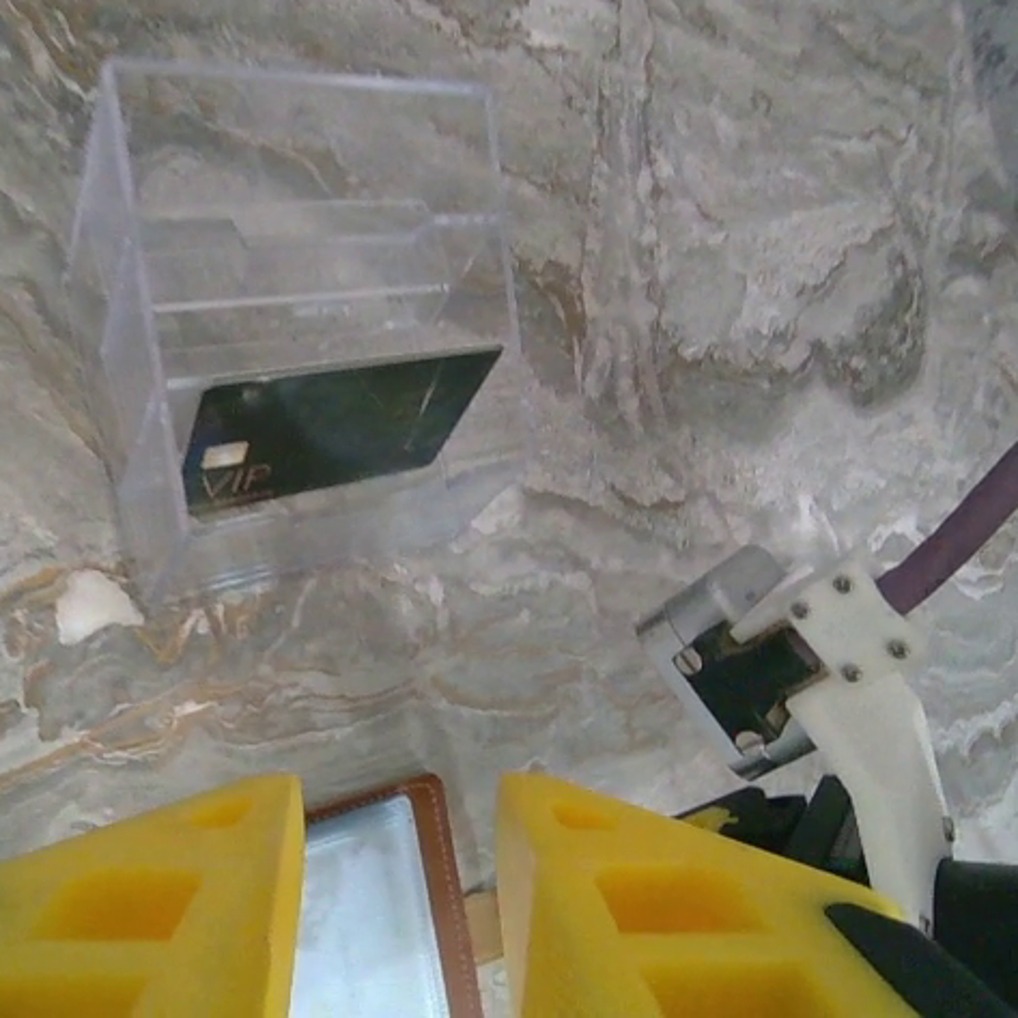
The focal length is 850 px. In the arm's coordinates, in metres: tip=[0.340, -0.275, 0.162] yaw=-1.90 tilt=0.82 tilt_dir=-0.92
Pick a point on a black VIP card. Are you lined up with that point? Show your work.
Black VIP card: pixel (306, 431)
Going straight down, the gripper lands at: (112, 739)
Error right in the picture ≈ 0.036 m
Error up in the picture ≈ 0.078 m
Picture right, in the arm's axes = (cos(yaw), sin(yaw)) = (cos(-1.90), sin(-1.90)) = (-0.323, -0.946)
Picture up, in the arm's axes = (-sin(yaw), cos(yaw)) = (0.946, -0.323)
Move = error right × picture right + error up × picture up = 0.036 × (-0.323, -0.946) + 0.078 × (0.946, -0.323) = (0.062, -0.059) m
New position = tip + move = (0.340, -0.275) + (0.062, -0.059) = (0.402, -0.334) m
Distance to move = √(0.062² + (-0.059)²) = 0.086 m
Lined up (within 0.02 m)? 0.086 ≥ 0.02, so no
